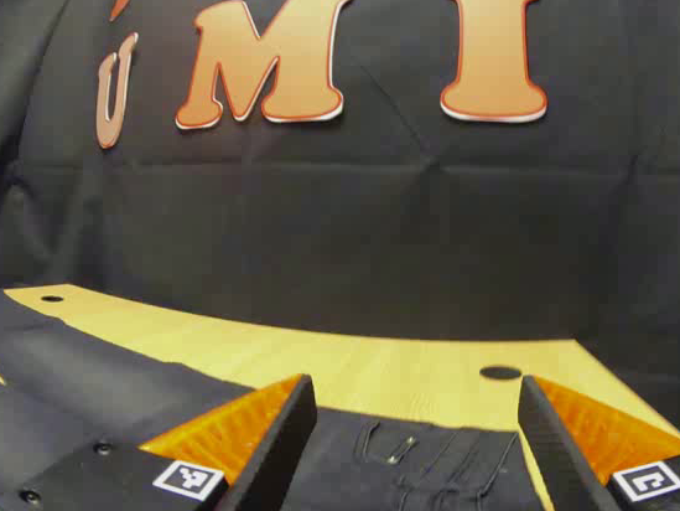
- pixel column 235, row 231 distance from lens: 73 centimetres
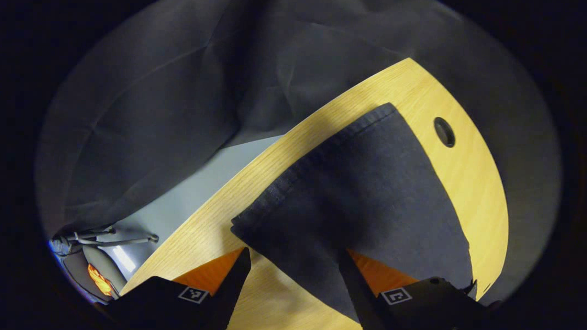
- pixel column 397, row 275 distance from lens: 8 centimetres
